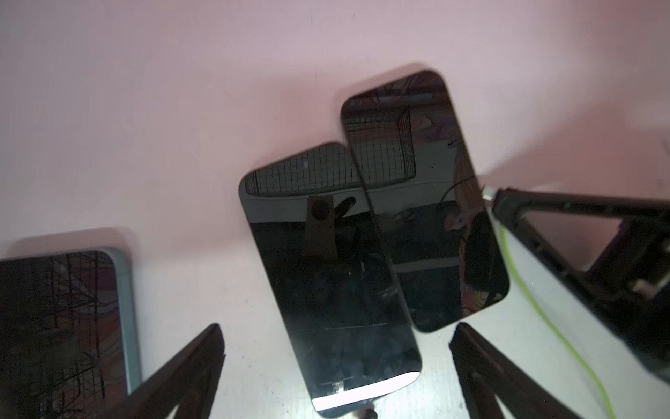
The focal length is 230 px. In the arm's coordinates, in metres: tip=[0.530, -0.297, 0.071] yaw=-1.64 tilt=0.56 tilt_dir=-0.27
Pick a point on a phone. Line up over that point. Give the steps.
Phone: at (336, 291)
Where the gripper would land: (327, 301)
Offset right in the image ≈ 0.006 m
Offset up in the image ≈ 0.005 m
Image right, in the arm's axes = (cos(yaw), sin(yaw)) = (cos(-1.64), sin(-1.64)) = (-0.069, -0.998)
Image up, in the arm's axes = (-sin(yaw), cos(yaw)) = (0.998, -0.069)
Move = offset right · image right + offset up · image up = 0.006 · (-0.069, -0.998) + 0.005 · (0.998, -0.069) = (0.005, -0.006) m
New position = tip + move = (0.530, -0.297) + (0.005, -0.006) = (0.535, -0.303) m
Length of the move = √(0.005² + (-0.006)²) = 0.008 m
Lined up before the move (within 0.02 m)? 0.008 < 0.02, so yes
